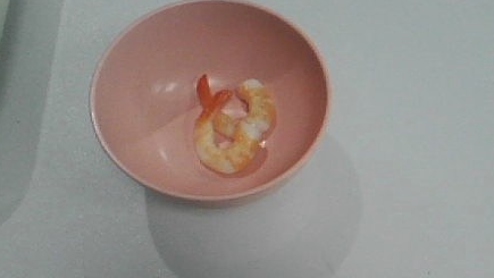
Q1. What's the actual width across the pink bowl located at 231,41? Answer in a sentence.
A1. The true width of the pink bowl located at 231,41 is 0.132 m.

